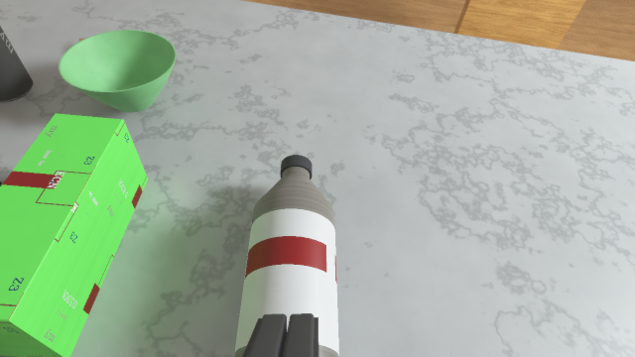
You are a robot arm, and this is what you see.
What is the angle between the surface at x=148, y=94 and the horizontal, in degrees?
57 degrees.
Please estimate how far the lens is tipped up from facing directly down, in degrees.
40 degrees.
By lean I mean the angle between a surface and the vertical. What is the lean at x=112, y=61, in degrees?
33 degrees.
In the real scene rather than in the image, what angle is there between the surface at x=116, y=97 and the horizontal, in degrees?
60 degrees.
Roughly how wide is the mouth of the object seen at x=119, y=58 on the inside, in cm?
12 centimetres.
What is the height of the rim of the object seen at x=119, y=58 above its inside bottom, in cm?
5 centimetres.
